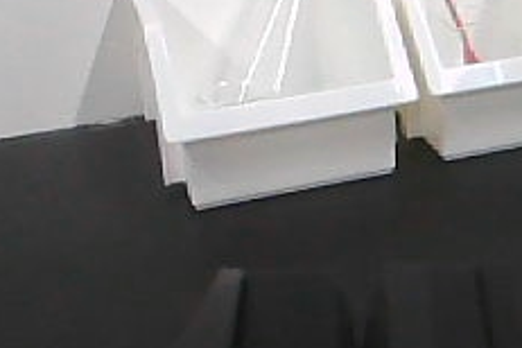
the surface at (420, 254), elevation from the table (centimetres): 0.0
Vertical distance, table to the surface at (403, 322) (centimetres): 21.7
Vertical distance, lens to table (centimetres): 26.8
